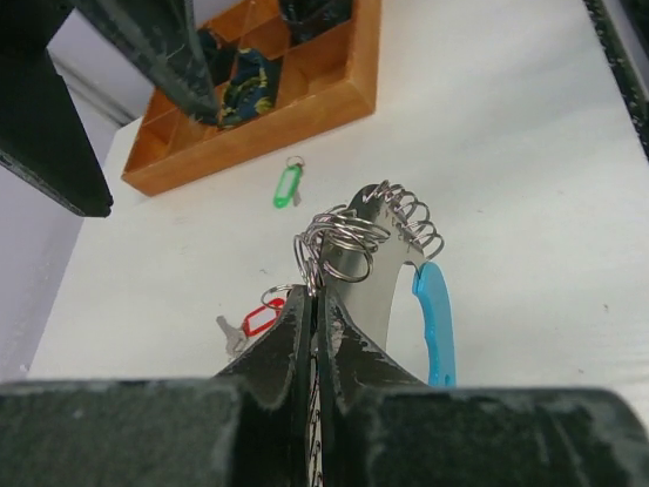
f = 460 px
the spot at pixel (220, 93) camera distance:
54.4 centimeters
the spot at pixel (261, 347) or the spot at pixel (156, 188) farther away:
the spot at pixel (156, 188)
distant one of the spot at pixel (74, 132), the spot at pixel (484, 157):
the spot at pixel (484, 157)
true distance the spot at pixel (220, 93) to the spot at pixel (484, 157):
33.3 centimeters
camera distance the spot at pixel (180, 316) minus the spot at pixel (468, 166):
11.4 centimeters
